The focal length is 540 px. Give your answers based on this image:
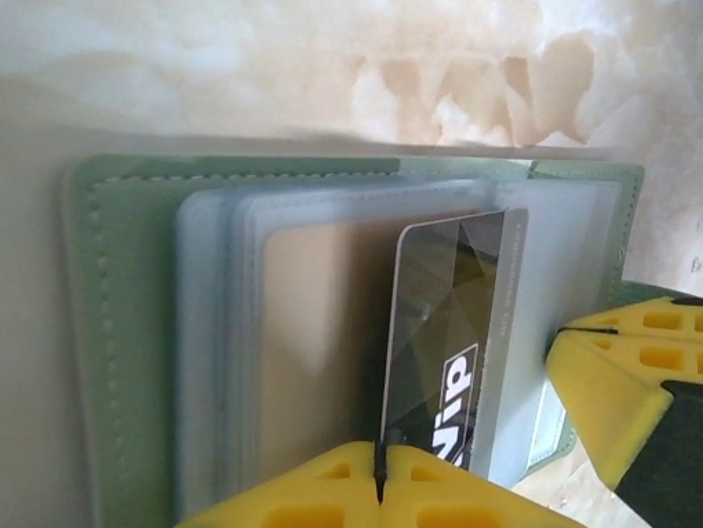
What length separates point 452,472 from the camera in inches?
3.08

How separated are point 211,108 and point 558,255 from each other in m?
0.103

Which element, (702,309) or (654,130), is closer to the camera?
(702,309)

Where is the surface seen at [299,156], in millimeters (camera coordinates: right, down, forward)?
(-9, -18, 93)

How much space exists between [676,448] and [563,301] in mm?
48

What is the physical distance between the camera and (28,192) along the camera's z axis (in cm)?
6.9

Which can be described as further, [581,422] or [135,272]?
[581,422]

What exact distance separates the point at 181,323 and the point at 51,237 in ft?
0.066

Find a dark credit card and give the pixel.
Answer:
(448, 313)

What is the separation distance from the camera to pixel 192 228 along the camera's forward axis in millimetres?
75

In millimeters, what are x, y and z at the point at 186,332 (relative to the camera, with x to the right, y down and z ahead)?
(-24, 10, 79)

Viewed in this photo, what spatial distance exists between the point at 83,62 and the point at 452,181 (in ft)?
0.226

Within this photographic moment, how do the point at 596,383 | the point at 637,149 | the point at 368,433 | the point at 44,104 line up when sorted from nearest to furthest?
1. the point at 44,104
2. the point at 368,433
3. the point at 596,383
4. the point at 637,149

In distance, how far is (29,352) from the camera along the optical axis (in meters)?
0.074

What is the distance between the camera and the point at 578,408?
5.75 inches

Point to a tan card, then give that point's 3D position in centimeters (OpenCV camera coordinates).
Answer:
(317, 327), at (-0.5, 1.1, 9.0)

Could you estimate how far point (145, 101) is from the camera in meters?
0.075

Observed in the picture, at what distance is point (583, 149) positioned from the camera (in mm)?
151

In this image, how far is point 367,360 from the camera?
10.1 centimetres
